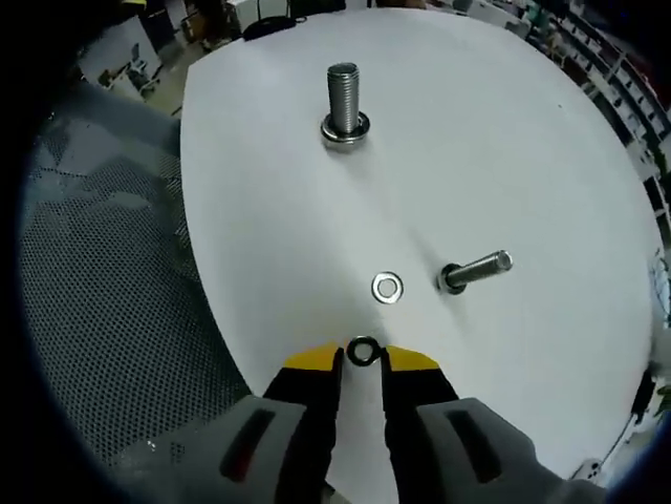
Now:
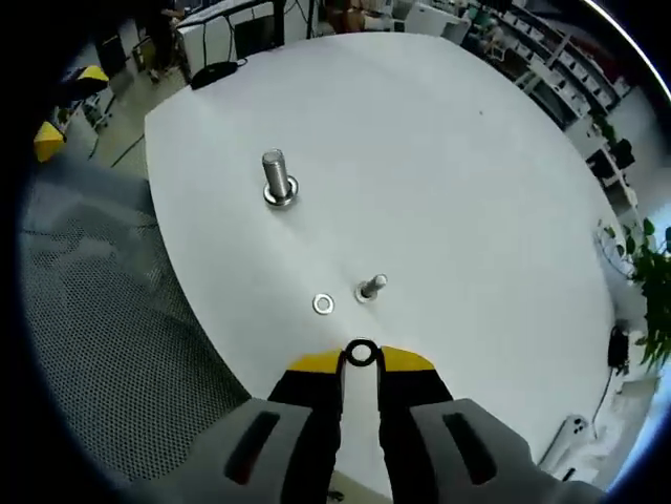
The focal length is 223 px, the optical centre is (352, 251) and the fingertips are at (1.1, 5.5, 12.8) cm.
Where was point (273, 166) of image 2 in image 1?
[341, 80]
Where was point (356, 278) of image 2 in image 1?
[439, 260]
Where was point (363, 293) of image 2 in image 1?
[448, 281]
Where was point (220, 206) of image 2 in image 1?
[260, 143]
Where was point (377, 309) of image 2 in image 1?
[465, 307]
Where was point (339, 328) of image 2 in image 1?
[404, 326]
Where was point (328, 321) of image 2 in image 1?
[388, 314]
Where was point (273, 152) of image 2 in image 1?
[344, 66]
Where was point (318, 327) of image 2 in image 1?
[374, 318]
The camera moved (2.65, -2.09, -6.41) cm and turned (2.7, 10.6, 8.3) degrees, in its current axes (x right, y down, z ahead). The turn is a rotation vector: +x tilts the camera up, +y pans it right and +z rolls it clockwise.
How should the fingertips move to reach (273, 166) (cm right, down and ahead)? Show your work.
Match in image 1: (341, 80)
Lens distortion: too large to triangulate
Depth ~ 16.8 cm
Right of the camera ~ -6.6 cm
Down from the camera ~ -7.1 cm
From the fingertips = (right, down, depth) - fingertips = (-6.6, -7.1, 16.8) - (1.1, 5.5, 12.8) = (-7.7, -12.6, 4.0) cm
Between the fingers? no
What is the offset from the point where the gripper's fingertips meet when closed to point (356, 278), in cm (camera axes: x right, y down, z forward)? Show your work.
Match in image 1: (439, 260)
Lens distortion: small
Corrected for the turn = (439, 260) rotated by (-2.7, -10.6, -8.3) degrees = (396, 261)
Disparity in x = 396 - 356 = 40 px
Pixels from centre = 396 - 352 = 44 px
Depth = (focal length * move right - pixels from centre * move ahead) / disparity = (223 * 2.65 - 44 * (-6.41)) / 40 = (590.95 - (-282.04)) / 40 = 872.99 / 40 = 21.8 cm
Right of the camera = (x - centre x) * depth / focal length = (356 - 352) * 21.8 / 223 = 0.4 cm
Down from the camera = (y - centre y) * depth / focal length = (278 - 251) * 21.8 / 223 = 2.6 cm
From the fingertips = (right, down, depth) - fingertips = (0.4, 2.6, 21.8) - (1.1, 5.5, 12.8) = (-0.7, -2.9, 9.0) cm
Between the fingers? no
